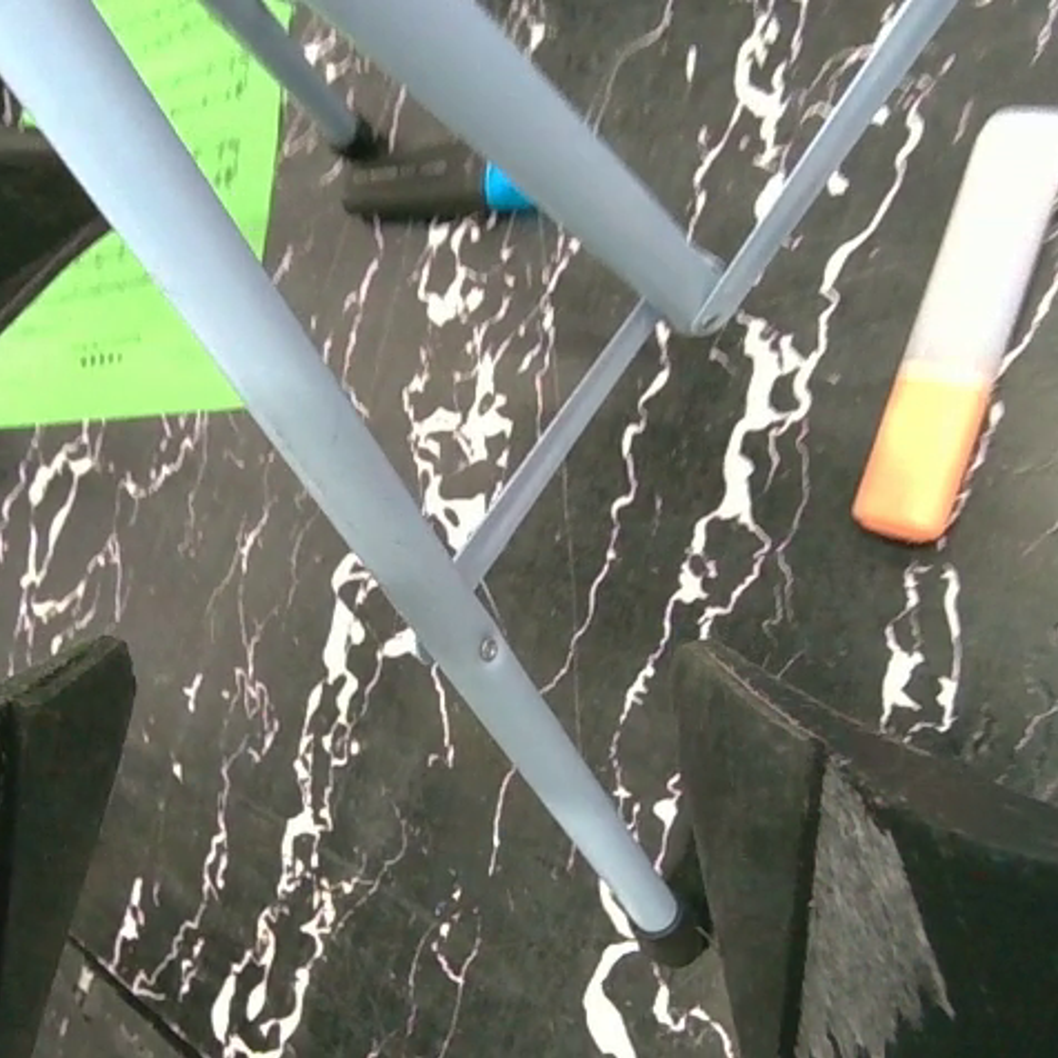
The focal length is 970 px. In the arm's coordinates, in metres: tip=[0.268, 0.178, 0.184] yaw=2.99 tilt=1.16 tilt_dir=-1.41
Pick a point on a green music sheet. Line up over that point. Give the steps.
Green music sheet: at (101, 356)
Where the gripper would land: (740, 689)
Offset right in the picture ≈ -0.308 m
Offset up in the picture ≈ 0.173 m
Picture right, in the arm's axes = (cos(yaw), sin(yaw)) = (cos(2.99), sin(2.99)) = (-0.989, 0.151)
Picture up, in the arm's axes = (-sin(yaw), cos(yaw)) = (-0.151, -0.989)
Move = offset right · picture right + offset up · picture up = -0.308 · (-0.989, 0.151) + 0.173 · (-0.151, -0.989) = (0.278, -0.218) m
New position = tip + move = (0.268, 0.178) + (0.278, -0.218) = (0.546, -0.040) m
Distance to move = √(0.278² + (-0.218)²) = 0.353 m
Lined up before moving (within 0.02 m)? 0.353 ≥ 0.02, so no
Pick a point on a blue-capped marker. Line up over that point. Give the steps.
Blue-capped marker: at (434, 183)
Where the gripper would land: (740, 689)
Offset right in the picture ≈ -0.102 m
Offset up in the picture ≈ 0.195 m
Picture right, in the arm's axes = (cos(yaw), sin(yaw)) = (cos(2.99), sin(2.99)) = (-0.989, 0.151)
Picture up, in the arm's axes = (-sin(yaw), cos(yaw)) = (-0.151, -0.989)
Move = offset right · picture right + offset up · picture up = -0.102 · (-0.989, 0.151) + 0.195 · (-0.151, -0.989) = (0.071, -0.208) m
New position = tip + move = (0.268, 0.178) + (0.071, -0.208) = (0.339, -0.030) m
Distance to move = √(0.071² + (-0.208)²) = 0.220 m
Lined up before moving (within 0.02 m)? 0.220 ≥ 0.02, so no
